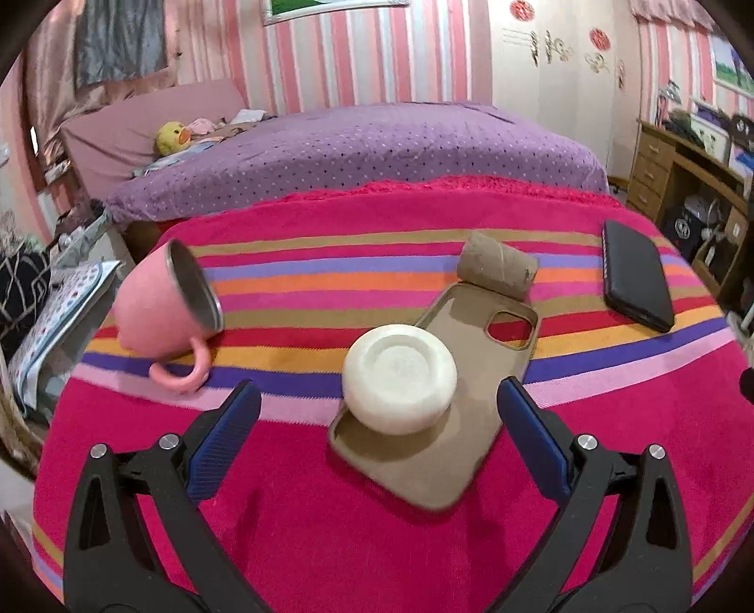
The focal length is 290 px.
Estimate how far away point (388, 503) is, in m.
0.11
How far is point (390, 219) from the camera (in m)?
0.28
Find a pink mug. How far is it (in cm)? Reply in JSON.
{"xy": [166, 309], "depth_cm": 14.6}
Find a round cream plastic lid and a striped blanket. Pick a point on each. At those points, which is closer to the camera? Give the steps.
Round cream plastic lid: at (399, 371), depth ≈ 14.1 cm
Striped blanket: at (302, 273), depth ≈ 23.6 cm
Compare the depths: 14.1 < 23.6
Answer: round cream plastic lid
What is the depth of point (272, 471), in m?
0.12
